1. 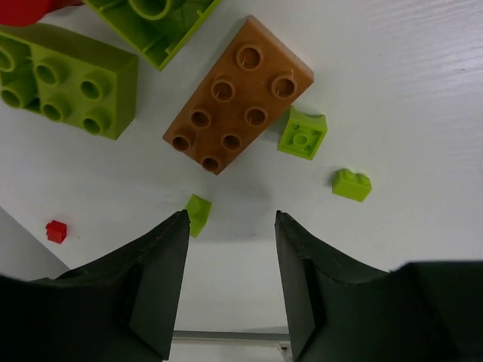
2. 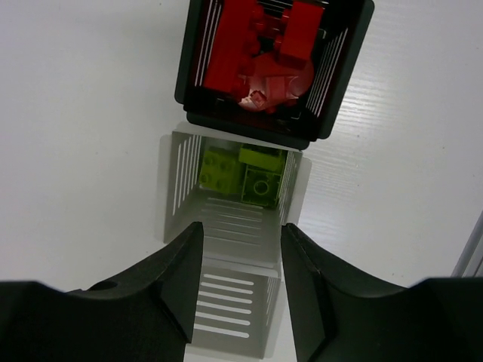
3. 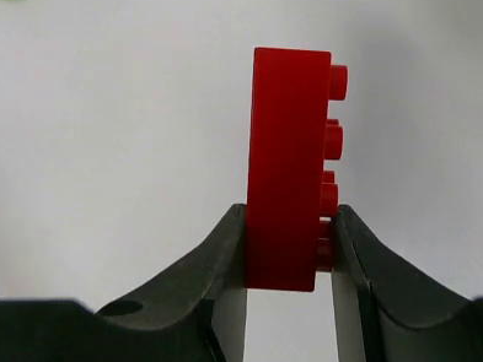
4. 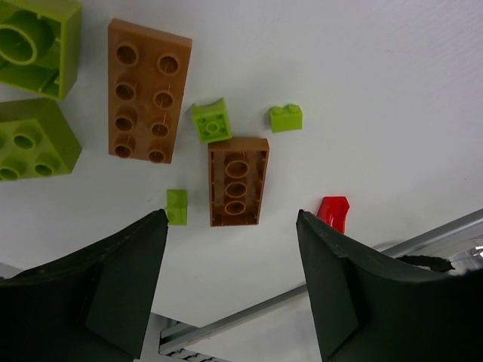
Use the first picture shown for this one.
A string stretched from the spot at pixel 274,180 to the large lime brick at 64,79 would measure 100 mm.
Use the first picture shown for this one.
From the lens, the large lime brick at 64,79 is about 109 mm away.
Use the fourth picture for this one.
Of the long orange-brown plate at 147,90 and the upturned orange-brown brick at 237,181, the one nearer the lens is the long orange-brown plate.
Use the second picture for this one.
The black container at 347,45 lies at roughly 148 mm from the camera.
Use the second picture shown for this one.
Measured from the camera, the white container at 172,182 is 183 mm away.
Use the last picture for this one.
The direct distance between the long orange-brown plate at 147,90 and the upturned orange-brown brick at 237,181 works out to 68 mm.
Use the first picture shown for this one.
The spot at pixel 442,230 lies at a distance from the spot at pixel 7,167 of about 253 mm.
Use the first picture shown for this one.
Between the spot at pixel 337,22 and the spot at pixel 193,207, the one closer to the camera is the spot at pixel 337,22.
